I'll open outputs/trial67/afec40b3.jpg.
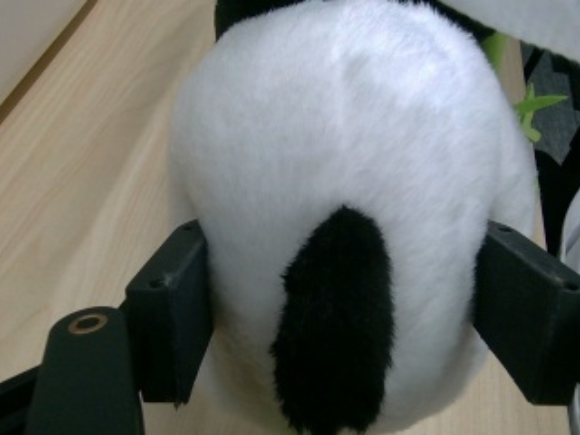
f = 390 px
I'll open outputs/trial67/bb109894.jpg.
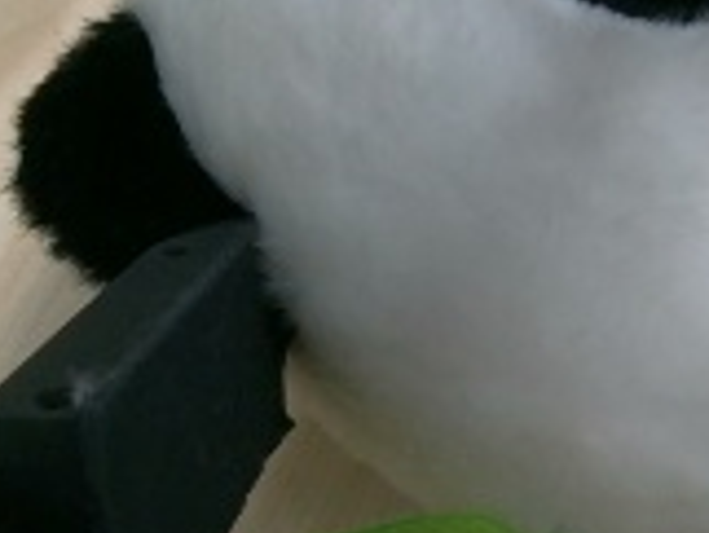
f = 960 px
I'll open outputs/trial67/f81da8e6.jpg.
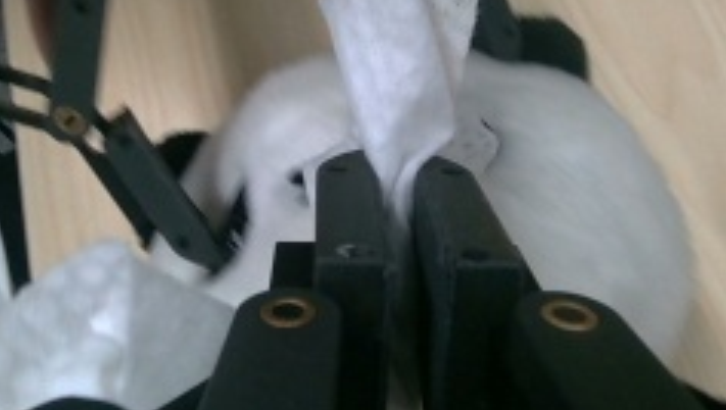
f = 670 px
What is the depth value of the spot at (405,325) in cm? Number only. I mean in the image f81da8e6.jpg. 9
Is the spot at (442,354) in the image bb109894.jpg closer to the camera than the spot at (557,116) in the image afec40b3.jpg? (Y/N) Y
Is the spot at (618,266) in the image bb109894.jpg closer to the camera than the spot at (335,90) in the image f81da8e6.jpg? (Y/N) Y
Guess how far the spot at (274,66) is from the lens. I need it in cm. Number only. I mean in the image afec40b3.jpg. 9
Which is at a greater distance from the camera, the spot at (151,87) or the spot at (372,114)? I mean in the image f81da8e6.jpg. spot at (151,87)
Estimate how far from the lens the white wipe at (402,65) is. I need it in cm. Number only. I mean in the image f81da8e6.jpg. 10
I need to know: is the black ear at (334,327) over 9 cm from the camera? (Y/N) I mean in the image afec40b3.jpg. N
